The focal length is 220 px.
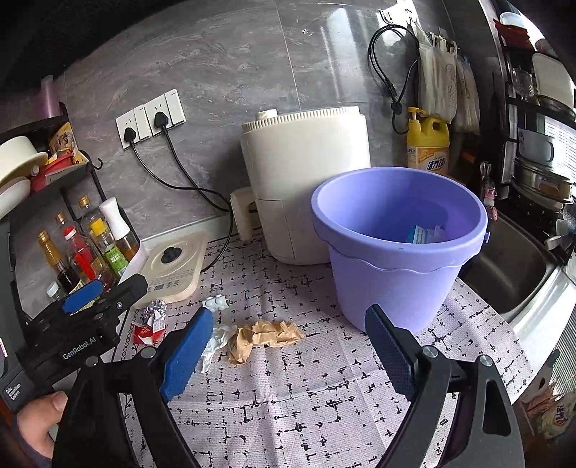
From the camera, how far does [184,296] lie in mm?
363

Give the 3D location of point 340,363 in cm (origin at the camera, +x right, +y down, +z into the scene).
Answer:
(6.4, 14.2, 23.8)

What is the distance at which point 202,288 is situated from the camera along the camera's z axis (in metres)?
0.402

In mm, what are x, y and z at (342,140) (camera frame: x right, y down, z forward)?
(74, -144, 268)

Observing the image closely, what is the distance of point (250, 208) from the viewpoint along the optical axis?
439 millimetres

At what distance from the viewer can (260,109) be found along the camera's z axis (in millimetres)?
426

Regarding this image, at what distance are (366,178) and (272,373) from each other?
288 mm

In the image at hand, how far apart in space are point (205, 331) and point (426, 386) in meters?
0.102

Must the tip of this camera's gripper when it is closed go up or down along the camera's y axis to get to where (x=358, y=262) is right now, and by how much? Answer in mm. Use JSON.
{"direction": "up", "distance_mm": 24}

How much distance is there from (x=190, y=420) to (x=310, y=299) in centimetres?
25.3

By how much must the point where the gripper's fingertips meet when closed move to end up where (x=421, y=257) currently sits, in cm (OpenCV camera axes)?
(9.3, -2.9, 0.6)

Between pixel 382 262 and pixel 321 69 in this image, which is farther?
pixel 321 69

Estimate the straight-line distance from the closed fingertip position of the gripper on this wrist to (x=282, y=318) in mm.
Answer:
198

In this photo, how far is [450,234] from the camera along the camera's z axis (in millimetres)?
235

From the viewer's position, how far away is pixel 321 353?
0.256 metres

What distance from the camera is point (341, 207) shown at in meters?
0.284

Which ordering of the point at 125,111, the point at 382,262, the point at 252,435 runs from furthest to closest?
the point at 125,111
the point at 252,435
the point at 382,262

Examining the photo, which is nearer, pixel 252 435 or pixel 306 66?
pixel 252 435

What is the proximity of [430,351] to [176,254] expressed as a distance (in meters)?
0.509

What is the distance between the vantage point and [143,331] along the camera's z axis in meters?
0.304

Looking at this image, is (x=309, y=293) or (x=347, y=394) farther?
(x=309, y=293)

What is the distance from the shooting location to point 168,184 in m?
0.457

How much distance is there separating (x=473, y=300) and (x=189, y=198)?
0.631 metres

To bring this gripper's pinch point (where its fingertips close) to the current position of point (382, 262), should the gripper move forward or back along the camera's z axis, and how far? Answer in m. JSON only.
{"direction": "forward", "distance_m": 0.024}

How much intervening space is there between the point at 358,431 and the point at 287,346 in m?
0.147

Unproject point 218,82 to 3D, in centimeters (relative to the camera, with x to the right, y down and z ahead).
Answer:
(-15.3, -36.3, 37.1)

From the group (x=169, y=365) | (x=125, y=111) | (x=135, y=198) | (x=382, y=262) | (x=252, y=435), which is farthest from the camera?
(x=135, y=198)
